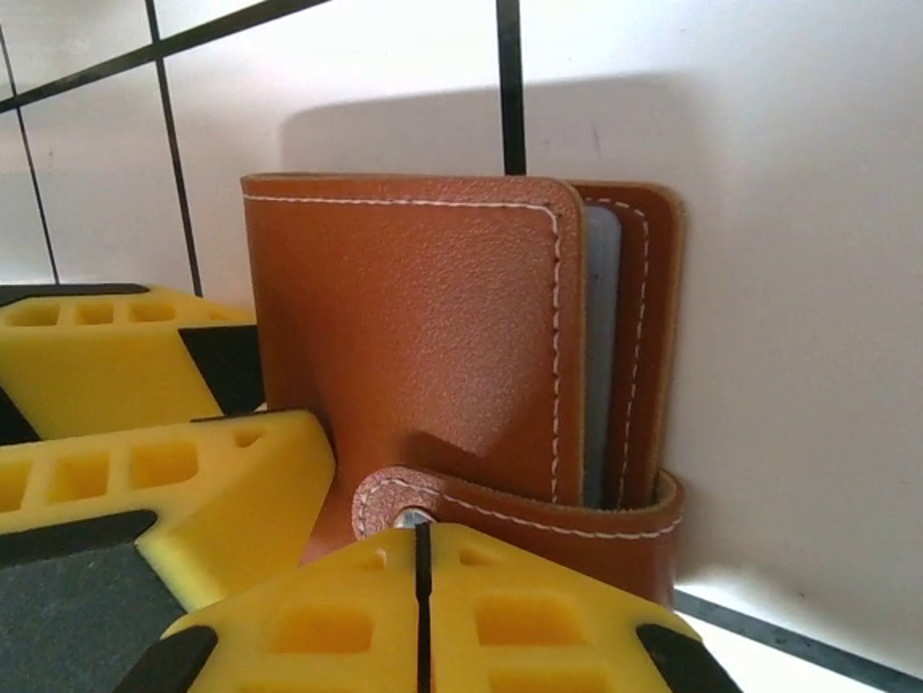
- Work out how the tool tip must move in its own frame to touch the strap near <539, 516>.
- right: 0.015 metres; up: 0.013 metres; back: 0.004 metres
